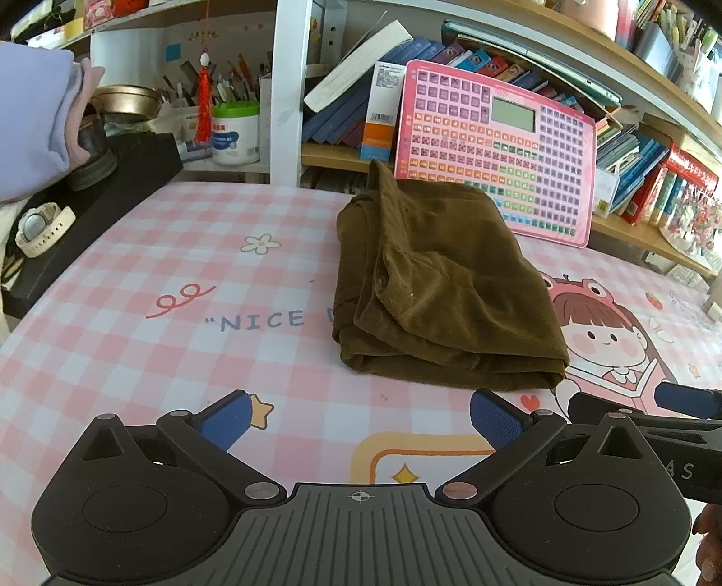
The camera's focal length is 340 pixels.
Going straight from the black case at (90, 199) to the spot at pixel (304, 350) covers 33.6 centimeters.
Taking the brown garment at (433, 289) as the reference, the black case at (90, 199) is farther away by 6.7 centimeters.
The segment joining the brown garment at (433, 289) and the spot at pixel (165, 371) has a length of 19.3 centimeters.
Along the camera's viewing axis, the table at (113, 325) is 22.0 centimeters out.
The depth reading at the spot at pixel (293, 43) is 30.9 centimeters.
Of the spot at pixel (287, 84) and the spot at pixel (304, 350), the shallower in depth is the spot at pixel (304, 350).
